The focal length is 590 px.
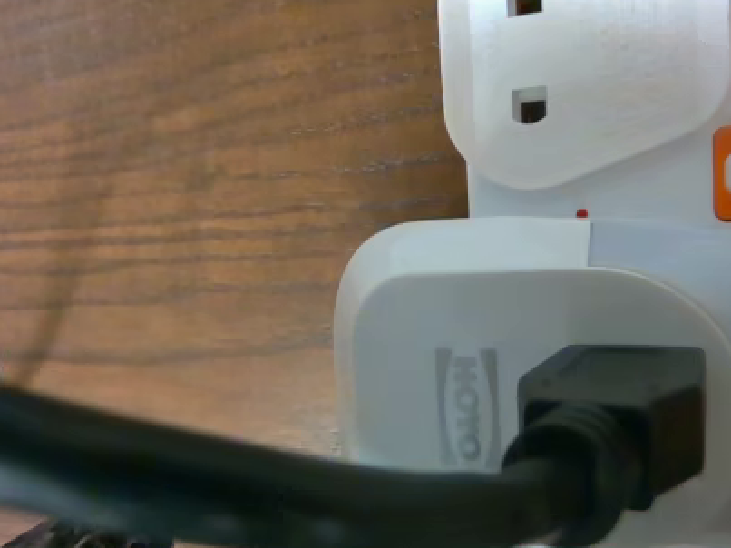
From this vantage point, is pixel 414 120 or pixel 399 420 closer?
pixel 399 420

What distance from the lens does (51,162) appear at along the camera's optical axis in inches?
7.59

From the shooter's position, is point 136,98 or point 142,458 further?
point 136,98

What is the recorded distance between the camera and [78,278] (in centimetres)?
19.2

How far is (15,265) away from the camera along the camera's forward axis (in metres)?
0.203

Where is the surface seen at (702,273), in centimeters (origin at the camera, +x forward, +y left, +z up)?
(6.7, -4.1, 0.0)

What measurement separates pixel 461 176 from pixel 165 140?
87mm

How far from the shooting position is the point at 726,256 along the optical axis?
0.222 ft

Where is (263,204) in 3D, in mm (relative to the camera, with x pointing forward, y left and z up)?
(161, 26, 18)

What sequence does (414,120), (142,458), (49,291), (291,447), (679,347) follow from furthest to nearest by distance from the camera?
(49,291) > (291,447) > (414,120) > (679,347) > (142,458)

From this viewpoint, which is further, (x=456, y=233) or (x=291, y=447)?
(x=291, y=447)

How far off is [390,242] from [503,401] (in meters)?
0.028

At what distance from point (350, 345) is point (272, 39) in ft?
0.331

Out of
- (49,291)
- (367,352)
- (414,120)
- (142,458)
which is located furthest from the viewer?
(49,291)

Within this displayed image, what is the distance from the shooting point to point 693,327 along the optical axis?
0.212 feet

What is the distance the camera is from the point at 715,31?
0.282 feet

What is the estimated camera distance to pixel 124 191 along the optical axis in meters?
0.181

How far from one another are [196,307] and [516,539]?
0.492 ft

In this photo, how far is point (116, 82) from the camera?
0.588ft

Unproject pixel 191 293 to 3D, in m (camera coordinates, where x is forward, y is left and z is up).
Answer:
(0.173, 0.048, -0.005)

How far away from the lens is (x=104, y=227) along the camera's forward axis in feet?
0.608

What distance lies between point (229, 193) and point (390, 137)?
49mm

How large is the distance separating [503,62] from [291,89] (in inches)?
2.72
